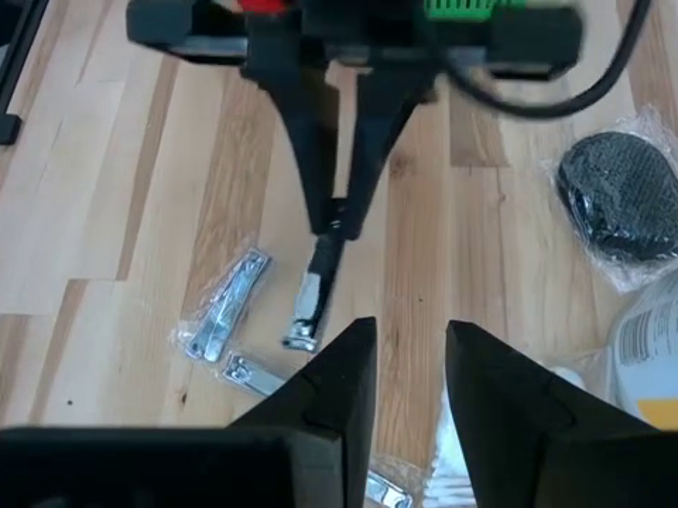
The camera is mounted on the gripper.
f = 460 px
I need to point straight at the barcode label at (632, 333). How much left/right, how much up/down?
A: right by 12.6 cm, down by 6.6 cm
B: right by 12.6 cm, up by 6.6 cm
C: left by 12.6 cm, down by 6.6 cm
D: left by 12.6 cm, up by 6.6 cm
A
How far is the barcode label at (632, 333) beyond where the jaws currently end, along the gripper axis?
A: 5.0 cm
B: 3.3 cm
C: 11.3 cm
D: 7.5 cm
C
